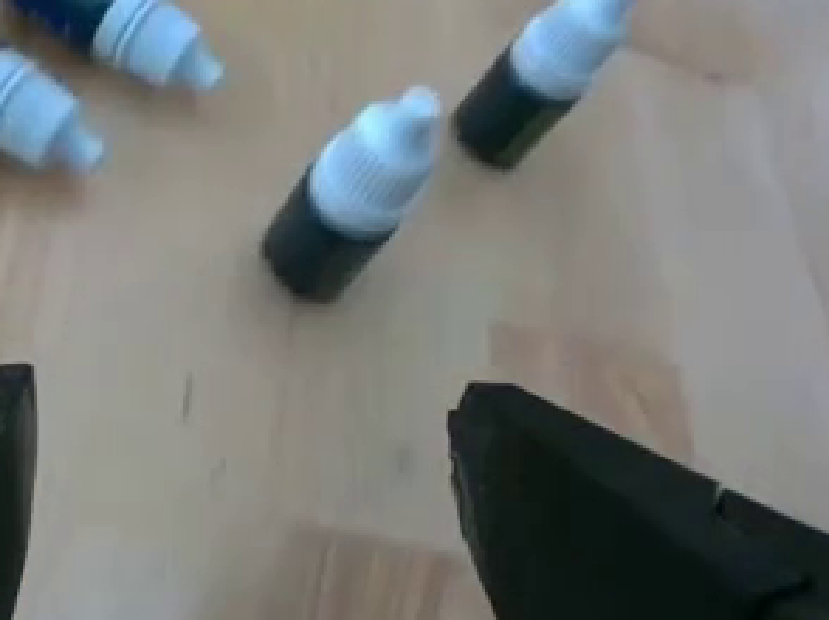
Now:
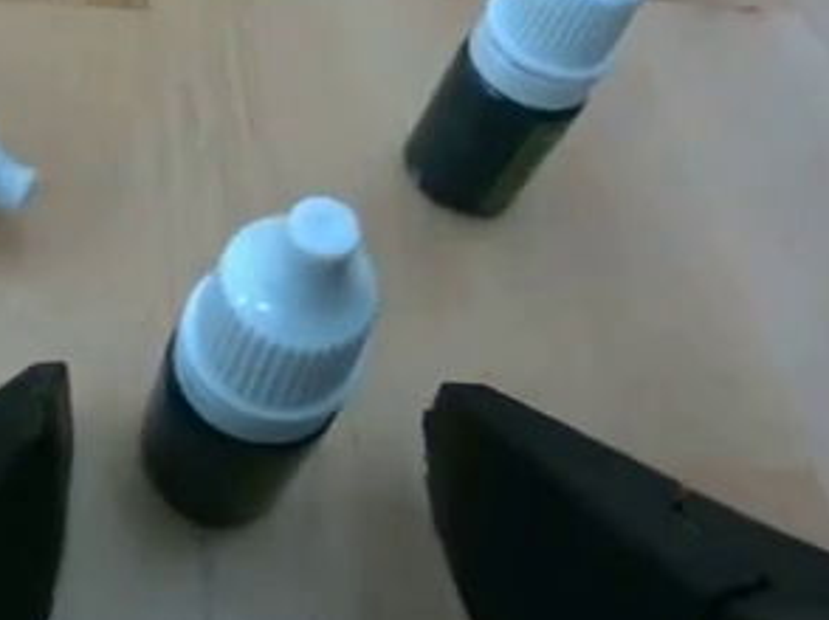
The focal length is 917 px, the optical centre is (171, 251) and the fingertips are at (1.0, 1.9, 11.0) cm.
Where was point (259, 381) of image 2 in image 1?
[363, 191]
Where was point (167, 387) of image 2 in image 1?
[300, 197]
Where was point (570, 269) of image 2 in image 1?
[548, 214]
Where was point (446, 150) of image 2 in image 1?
[481, 118]
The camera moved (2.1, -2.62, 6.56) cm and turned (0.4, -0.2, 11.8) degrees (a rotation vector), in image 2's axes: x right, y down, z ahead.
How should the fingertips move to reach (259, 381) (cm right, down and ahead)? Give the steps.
In image 1: (363, 191)
Lens distortion: small
Without the rotation = (363, 191) rotated by (-0.4, 0.2, -11.8) degrees = (351, 159)
Disparity in y = 159 - 381 = -222 px
Pixels from centre = 159 - 251 = -92 px
Depth = (focal length * move down - pixels from centre * move ahead) / disparity = (917 * (-2.62) - (-92) * 6.56) / (-222) = (-2402.54 - (-603.52)) / (-222) = -1799.02 / (-222) = 8.1 cm
Right of the camera = (x - centre x) * depth / focal length = (259 - 171) * 8.1 / 917 = 0.8 cm
Down from the camera = (y - centre y) * depth / focal length = (381 - 251) * 8.1 / 917 = 1.1 cm
Offset = (right, down, depth) - fingertips = (0.8, 1.1, 8.1) - (1.0, 1.9, 11.0) = (-0.2, -0.8, -2.9) cm
If I closed now, would that point be between the fingertips? maybe
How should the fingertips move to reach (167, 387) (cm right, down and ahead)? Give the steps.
In image 1: (300, 197)
Lens distortion: small
Without the rotation = (300, 197) rotated by (-0.4, 0.2, -11.8) degrees = (290, 178)
Disparity in y = 178 - 387 = -209 px
Pixels from centre = 178 - 251 = -73 px
Depth = (focal length * move down - pixels from centre * move ahead) / disparity = (917 * (-2.62) - (-73) * 6.56) / (-209) = (-2402.54 - (-478.88)) / (-209) = -1923.66 / (-209) = 9.2 cm
Right of the camera = (x - centre x) * depth / focal length = (167 - 171) * 9.2 / 917 = 0.0 cm
Down from the camera = (y - centre y) * depth / focal length = (387 - 251) * 9.2 / 917 = 1.4 cm
Offset = (right, down, depth) - fingertips = (0.0, 1.4, 9.2) - (1.0, 1.9, 11.0) = (-1.0, -0.5, -1.8) cm
If I closed now, would that point be between the fingertips? maybe
